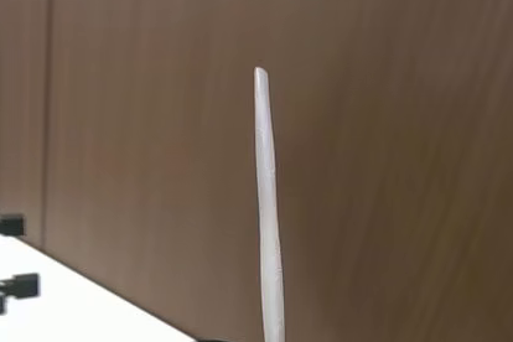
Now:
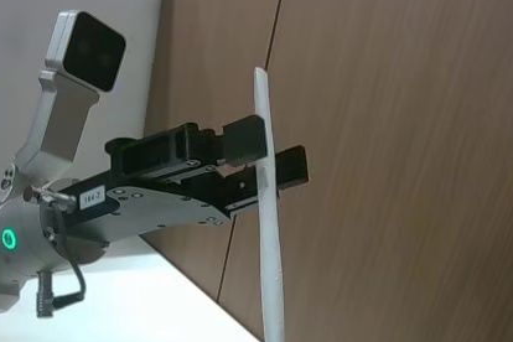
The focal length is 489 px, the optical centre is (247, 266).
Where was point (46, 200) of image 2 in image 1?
out of view
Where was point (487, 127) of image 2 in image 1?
[273, 24]
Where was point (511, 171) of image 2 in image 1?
[299, 66]
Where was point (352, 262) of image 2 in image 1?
[171, 181]
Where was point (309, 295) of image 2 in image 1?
[135, 224]
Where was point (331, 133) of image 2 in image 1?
[130, 48]
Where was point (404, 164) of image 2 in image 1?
[205, 72]
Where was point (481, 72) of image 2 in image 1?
out of view
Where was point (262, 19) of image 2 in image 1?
out of view
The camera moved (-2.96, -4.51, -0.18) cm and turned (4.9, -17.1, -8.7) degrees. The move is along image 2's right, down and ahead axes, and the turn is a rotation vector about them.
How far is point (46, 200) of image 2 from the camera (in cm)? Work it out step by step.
In image 1: out of view, so can't triangulate
Depth ~ 28.3 cm
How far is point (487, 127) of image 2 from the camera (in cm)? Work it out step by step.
In image 1: (273, 24)
Lens distortion: small
Corrected for the turn = (273, 24) rotated by (-4.9, 17.1, 8.7) degrees = (458, 77)
Disparity in y = 77 - 127 = -50 px
Pixels from centre = 77 - 266 = -189 px
Depth = (focal length * move down - pixels from centre * move ahead) / disparity = (489 * (-4.51) - (-189) * (-0.18)) / (-50) = (-2205.39 - 34.02) / (-50) = -2239.41 / (-50) = 44.8 cm
